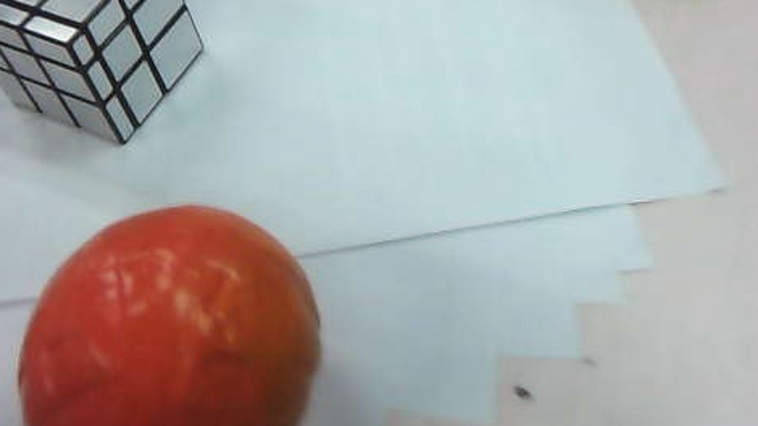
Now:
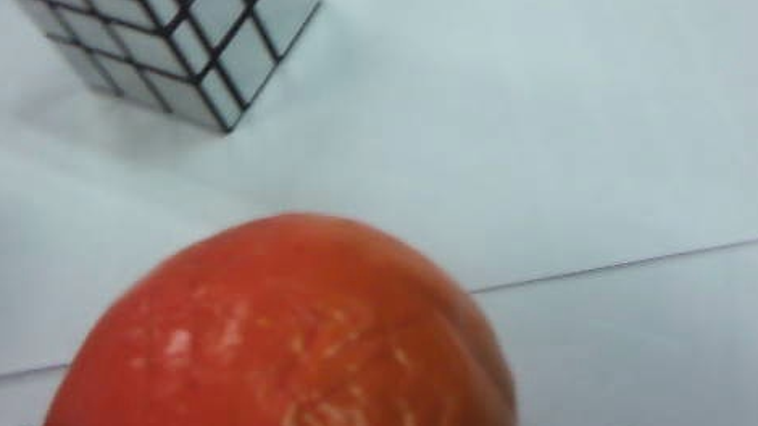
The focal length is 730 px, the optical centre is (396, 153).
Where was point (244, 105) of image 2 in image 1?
[137, 124]
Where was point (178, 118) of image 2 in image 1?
[84, 131]
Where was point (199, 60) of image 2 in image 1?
[106, 90]
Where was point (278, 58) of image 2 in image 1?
[165, 91]
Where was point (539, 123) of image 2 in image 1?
[349, 147]
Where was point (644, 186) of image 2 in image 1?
[411, 191]
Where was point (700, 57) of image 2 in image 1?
[460, 108]
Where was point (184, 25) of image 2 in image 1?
[97, 64]
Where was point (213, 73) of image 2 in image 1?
[115, 99]
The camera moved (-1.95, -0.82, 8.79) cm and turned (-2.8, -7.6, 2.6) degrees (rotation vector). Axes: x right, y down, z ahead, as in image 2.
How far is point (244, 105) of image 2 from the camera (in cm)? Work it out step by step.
Match in image 1: (137, 124)
Lens distortion: small
With the camera's turn undone = (137, 124) rotated by (2.8, 7.6, -2.6) degrees = (239, 99)
Shift in y = 99 - 105 = -6 px, too small to triangulate
Depth by eye ≈ 21.8 cm
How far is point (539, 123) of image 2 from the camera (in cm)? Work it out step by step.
Match in image 1: (349, 147)
Lens distortion: small
With the camera's turn undone = (349, 147) rotated by (2.8, 7.6, -2.6) degrees = (445, 111)
Shift in x = 445 - 539 = -94 px
Pixels from centre = 445 - 396 = 49 px
Depth = (focal length · move right - pixels from centre · move ahead) / shift = (730 · (-1.95) - 49 · 8.79) / (-94) = (-1423.5 - 430.71) / (-94) = -1854.21 / (-94) = 19.7 cm
